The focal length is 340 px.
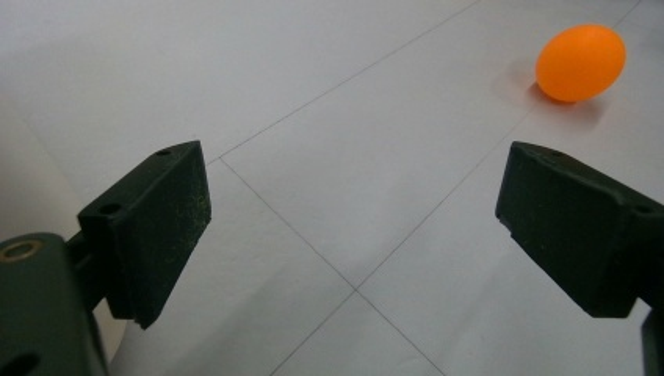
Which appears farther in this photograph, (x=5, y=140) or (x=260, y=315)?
(x=5, y=140)

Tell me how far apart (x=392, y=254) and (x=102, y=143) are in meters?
0.15

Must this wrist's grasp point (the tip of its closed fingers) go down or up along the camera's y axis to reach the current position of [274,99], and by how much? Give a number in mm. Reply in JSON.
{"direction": "up", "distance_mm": 46}

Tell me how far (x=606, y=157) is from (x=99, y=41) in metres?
0.31

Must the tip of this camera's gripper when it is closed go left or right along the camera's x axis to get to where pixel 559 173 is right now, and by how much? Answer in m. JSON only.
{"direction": "right", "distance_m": 0.045}

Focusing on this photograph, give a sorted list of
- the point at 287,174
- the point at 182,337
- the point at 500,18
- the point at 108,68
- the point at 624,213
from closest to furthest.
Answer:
the point at 624,213
the point at 182,337
the point at 287,174
the point at 108,68
the point at 500,18

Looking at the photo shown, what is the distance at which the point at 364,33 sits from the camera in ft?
0.79

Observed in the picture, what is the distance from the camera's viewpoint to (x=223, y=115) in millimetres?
183

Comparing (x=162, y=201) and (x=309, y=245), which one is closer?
(x=162, y=201)

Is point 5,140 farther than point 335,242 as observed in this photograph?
Yes

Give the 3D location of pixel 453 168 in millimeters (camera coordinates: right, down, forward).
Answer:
(60, -10, 166)

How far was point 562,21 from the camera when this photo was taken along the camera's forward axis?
0.26 meters

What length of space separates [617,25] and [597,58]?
0.14 meters

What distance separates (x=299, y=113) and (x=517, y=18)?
203mm

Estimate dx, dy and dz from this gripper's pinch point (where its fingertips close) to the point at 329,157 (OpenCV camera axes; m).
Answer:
(-0.006, -0.010, 0.060)

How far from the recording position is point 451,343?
4.62 inches

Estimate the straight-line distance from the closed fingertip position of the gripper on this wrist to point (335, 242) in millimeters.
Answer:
41

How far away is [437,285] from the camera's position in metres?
0.13

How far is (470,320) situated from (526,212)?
5.7 centimetres

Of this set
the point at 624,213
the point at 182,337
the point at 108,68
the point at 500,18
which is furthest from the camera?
the point at 500,18

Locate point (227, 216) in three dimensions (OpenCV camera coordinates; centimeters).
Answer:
(-4.4, 1.2, 14.4)

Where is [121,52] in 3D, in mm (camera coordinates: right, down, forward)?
(-133, -86, 214)

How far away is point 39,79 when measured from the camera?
0.19 meters

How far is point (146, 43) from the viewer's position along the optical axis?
221mm

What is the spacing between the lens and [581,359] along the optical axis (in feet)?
0.38

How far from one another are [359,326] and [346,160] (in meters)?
0.08

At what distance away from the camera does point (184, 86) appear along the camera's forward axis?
7.72 inches
